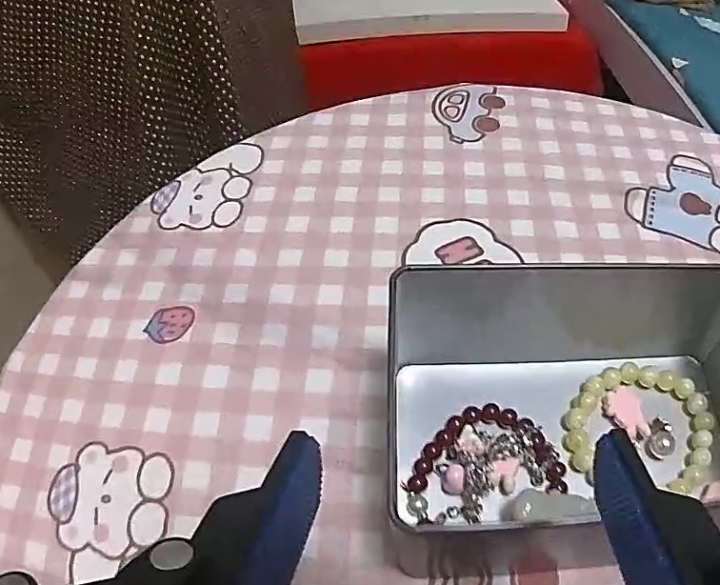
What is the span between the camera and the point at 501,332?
9.23 inches

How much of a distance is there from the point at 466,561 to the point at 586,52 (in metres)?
1.28

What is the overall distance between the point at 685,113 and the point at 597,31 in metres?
0.46

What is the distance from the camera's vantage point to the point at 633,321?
0.738ft

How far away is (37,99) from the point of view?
74.5 centimetres

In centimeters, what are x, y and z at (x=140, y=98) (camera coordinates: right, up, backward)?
(-30.0, 25.3, -71.8)

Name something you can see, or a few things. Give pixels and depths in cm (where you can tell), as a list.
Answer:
- pink checked cloth (289,286): 29.6 cm
- dark red bead bracelet (460,429)
- pale yellow-green bead bracelet (698,424)

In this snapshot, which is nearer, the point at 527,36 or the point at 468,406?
the point at 468,406

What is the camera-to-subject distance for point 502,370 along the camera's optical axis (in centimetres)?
25.3

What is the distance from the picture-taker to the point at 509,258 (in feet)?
0.97

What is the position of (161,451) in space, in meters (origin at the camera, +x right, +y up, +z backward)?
(-0.090, -0.069, -0.244)

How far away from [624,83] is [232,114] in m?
0.88

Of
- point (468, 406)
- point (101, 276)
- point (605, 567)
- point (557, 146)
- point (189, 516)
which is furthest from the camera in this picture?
point (557, 146)

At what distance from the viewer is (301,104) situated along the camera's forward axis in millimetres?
1162

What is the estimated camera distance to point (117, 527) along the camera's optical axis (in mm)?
223

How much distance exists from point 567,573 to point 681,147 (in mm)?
293

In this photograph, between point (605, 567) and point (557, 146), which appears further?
point (557, 146)

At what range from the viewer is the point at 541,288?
0.21m
